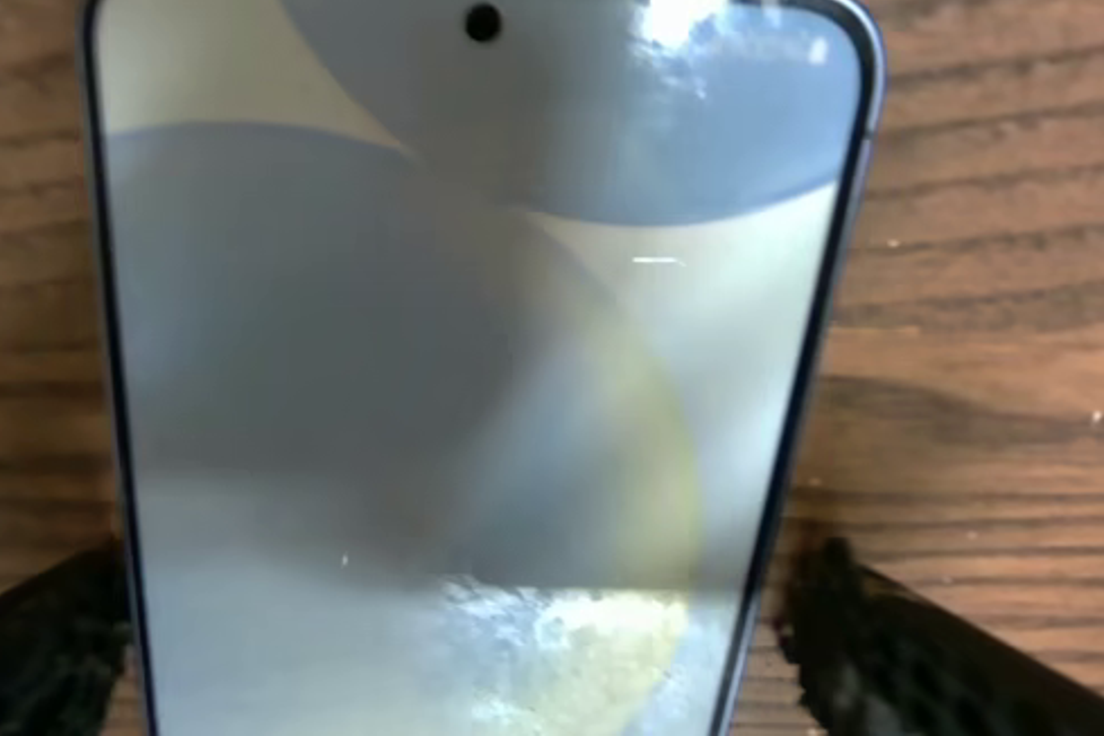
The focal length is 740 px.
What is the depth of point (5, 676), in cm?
7.3
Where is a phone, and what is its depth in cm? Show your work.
Pixel: (479, 179)
Edge pixels: (109, 338), (818, 338)
Apparent size = 818 - 109 = 709 px
True size ≈ 8.2 cm
Distance = focal length × true size / apparent size = 740 × 8.2 / 709 = 8.6 cm
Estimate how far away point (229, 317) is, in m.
0.085
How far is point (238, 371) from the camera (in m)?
0.087
